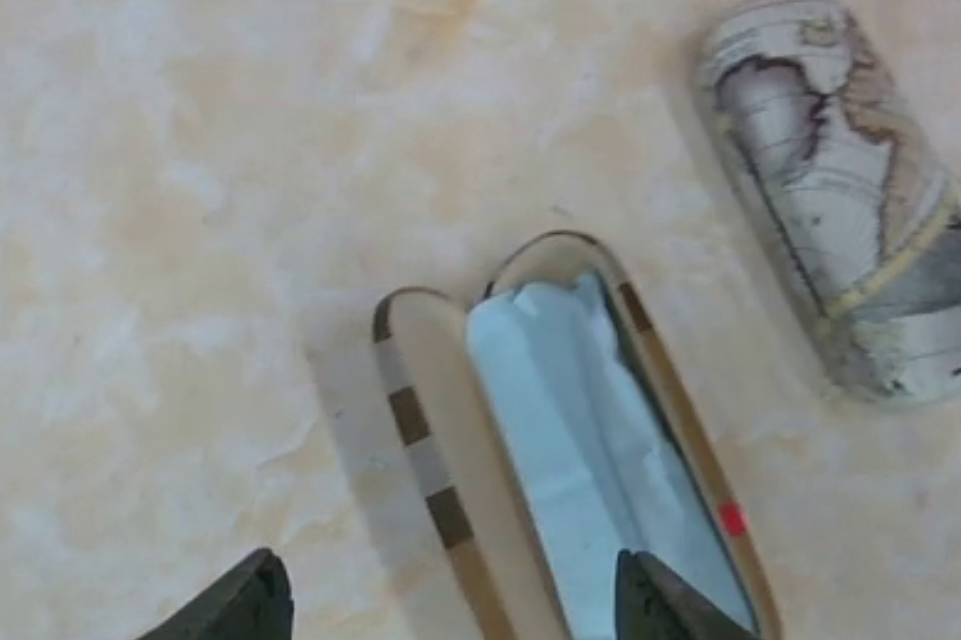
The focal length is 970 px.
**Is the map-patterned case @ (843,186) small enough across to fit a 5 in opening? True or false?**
True.

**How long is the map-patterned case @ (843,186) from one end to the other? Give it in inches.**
6.0 in.

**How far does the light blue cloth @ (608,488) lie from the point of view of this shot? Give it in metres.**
0.321 m.

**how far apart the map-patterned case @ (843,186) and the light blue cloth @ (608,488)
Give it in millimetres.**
128 mm.

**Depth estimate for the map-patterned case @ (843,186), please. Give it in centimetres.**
32.2 cm.

